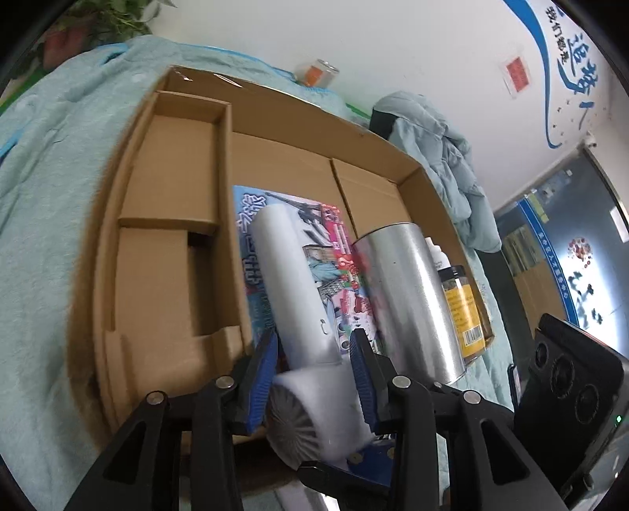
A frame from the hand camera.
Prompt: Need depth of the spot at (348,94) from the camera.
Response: Approximately 28.1 inches.

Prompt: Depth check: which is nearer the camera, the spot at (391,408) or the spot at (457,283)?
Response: I'd say the spot at (391,408).

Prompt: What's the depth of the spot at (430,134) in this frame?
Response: Approximately 17.6 inches.

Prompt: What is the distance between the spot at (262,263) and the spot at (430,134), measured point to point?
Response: Around 20.7 inches.

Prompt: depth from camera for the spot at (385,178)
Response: Depth: 17.3 inches.

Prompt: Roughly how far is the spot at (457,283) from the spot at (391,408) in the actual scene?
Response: I get 9.4 inches.

